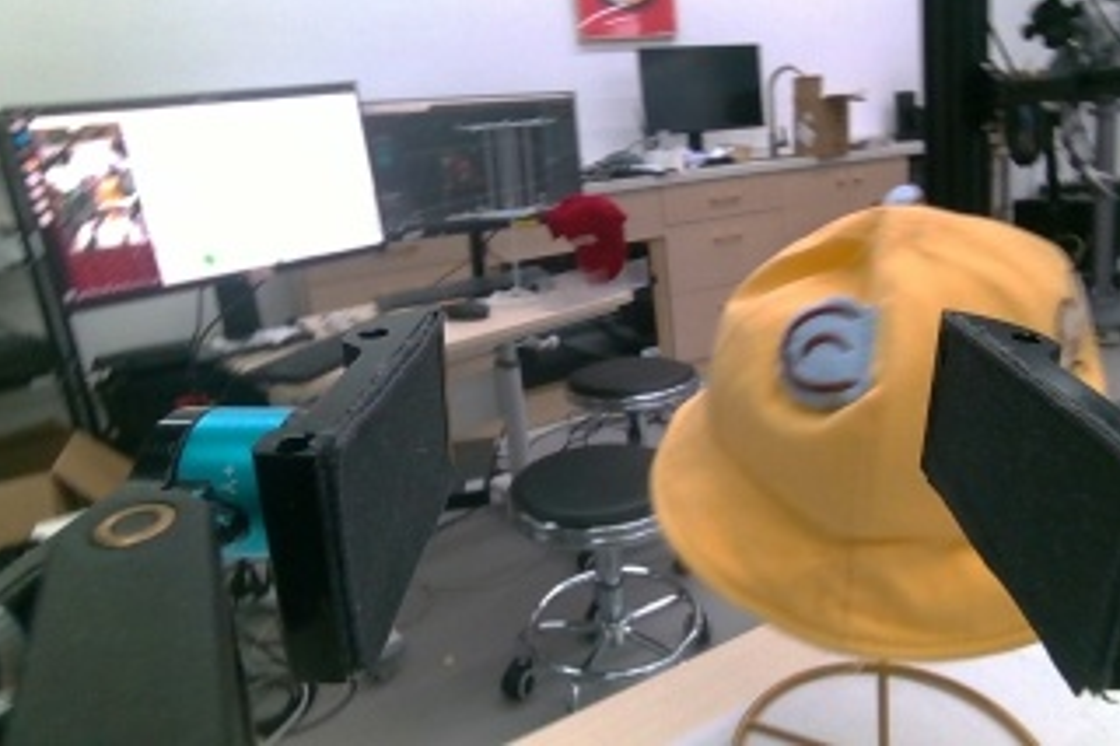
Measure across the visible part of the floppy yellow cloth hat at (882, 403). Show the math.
True size ≈ 16.8 cm
Edges: (816, 644), (936, 212)
Size in the image = sqrt((936 - 816)^2 + (644 - 212)^2) = 448 px
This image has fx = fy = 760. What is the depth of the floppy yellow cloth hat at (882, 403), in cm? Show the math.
Distance = focal length * true size / size in the image = 760 * 16.8 / 448 = 28.5 cm
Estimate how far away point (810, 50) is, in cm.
379.4
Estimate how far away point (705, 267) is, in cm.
300.7
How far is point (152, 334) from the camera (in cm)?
263.8
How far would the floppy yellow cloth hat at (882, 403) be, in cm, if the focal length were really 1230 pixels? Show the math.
Distance = focal length * true size / size in the image = 1230 * 16.8 / 448 = 46.1 cm
